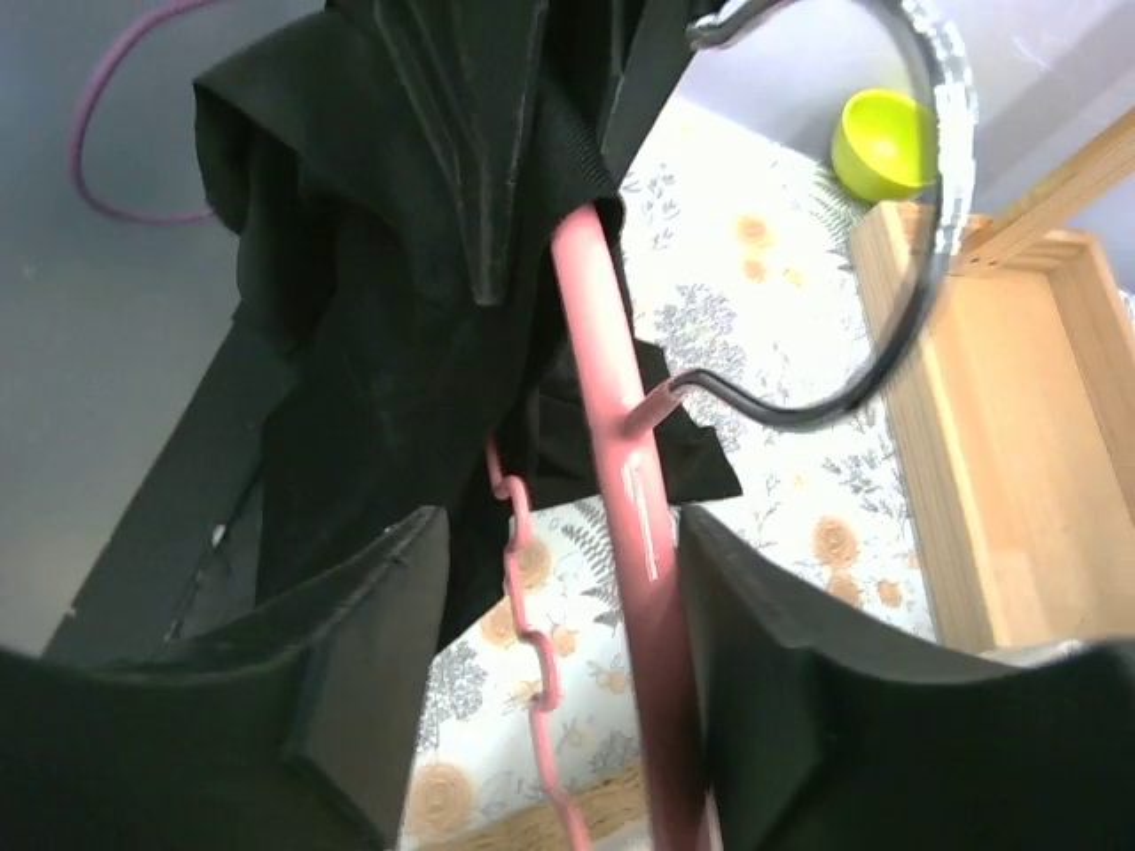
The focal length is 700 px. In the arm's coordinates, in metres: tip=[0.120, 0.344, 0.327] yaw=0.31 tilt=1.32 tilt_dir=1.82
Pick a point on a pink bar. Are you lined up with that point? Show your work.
Pink bar: pixel (628, 468)
Where the gripper would land, going straight down: (561, 522)
Gap right in the picture ≈ 0.004 m
Gap up in the picture ≈ -0.001 m
Picture right, in the arm's axes = (cos(yaw), sin(yaw)) = (cos(0.31), sin(0.31)) = (0.952, 0.305)
Picture up, in the arm's axes = (-sin(yaw), cos(yaw)) = (-0.305, 0.952)
Move = gap right × picture right + gap up × picture up = 0.004 × (0.952, 0.305) + (-0.001) × (-0.305, 0.952) = (0.004, 0.000) m
Target = tip + move = (0.120, 0.344) + (0.004, 0.000) = (0.124, 0.344) m
Length of the move = √(0.004² + 0.000²) = 0.004 m
Lined up (within 0.02 m)? 0.004 < 0.02, so yes
